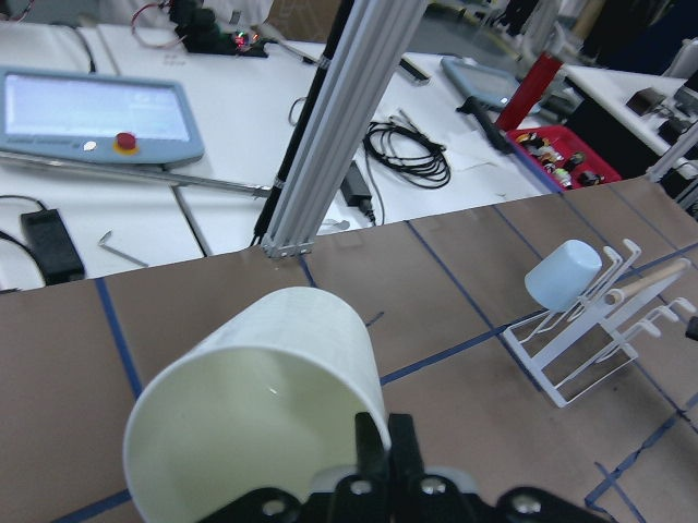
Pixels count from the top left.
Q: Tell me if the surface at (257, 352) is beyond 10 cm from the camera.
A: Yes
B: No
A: A
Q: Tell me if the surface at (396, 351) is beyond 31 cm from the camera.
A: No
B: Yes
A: B
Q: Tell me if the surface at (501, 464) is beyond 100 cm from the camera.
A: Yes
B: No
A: B
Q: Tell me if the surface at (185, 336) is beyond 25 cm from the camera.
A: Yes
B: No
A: A
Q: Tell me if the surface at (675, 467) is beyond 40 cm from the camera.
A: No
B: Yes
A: B
